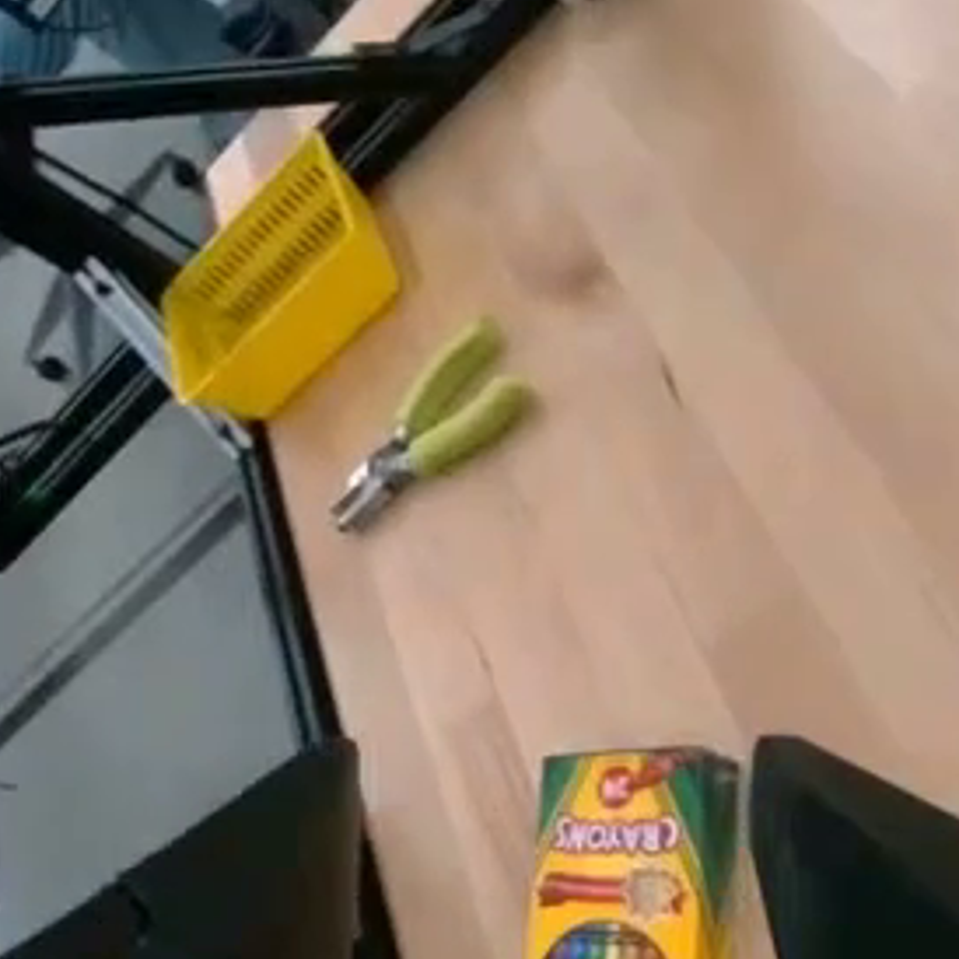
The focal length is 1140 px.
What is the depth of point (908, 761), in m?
0.383
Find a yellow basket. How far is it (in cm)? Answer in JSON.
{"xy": [292, 236], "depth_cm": 70.1}
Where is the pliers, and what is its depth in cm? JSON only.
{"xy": [453, 425], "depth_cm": 56.6}
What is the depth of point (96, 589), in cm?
250.5
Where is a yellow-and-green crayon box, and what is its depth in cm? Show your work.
Pixel: (642, 806)
Endpoints: (533, 884), (725, 890)
Apparent span = √((725 − 533)² + (890 − 884)²) = 192 px
True span ≈ 7.3 cm
Depth = focal length × true span ÷ apparent span = 1140 × 7.3 ÷ 192 = 43.3 cm
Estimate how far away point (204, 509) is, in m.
2.331
